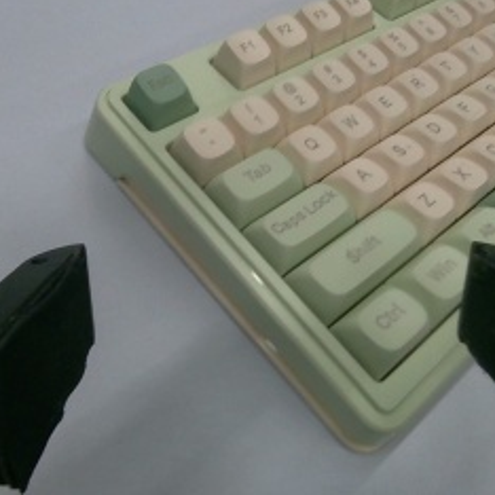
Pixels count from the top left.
[INFO] gripper opening for the green Esc key: 0.020 m
[INFO] the keyboard depth: 0.168 m
